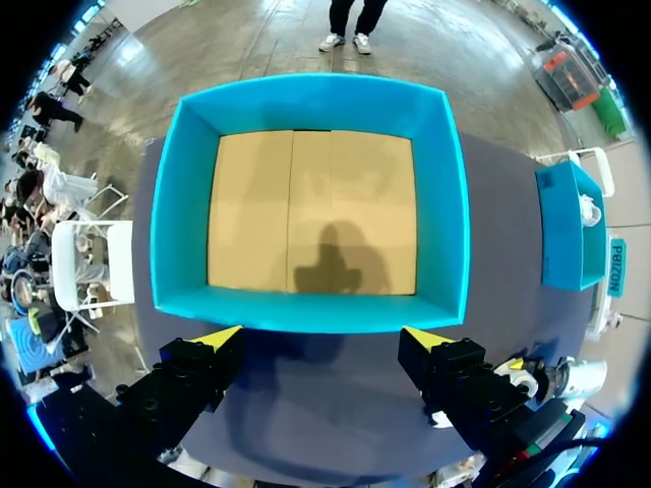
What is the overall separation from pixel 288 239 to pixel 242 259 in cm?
8.5

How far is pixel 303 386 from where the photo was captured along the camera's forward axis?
34.2cm

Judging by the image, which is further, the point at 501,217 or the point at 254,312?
the point at 501,217

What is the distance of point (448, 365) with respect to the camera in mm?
61

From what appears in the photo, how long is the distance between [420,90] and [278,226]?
11.55 inches

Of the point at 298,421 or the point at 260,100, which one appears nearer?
the point at 260,100

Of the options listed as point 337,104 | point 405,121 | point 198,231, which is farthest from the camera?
point 198,231

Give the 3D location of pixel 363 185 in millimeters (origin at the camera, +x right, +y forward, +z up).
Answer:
(65, 336, 103)

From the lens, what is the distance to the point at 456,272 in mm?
213

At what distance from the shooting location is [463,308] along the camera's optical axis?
0.199 meters

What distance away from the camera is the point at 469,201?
33.8 cm

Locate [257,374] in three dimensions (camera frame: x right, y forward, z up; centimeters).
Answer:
(-12.4, 34.3, -23.7)

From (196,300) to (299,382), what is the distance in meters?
0.238

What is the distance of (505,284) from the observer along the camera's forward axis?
1.104 ft

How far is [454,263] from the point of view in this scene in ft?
0.719

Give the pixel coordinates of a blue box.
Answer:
[570,229]

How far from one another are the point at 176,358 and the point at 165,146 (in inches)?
10.79

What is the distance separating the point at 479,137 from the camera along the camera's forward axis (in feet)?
1.112
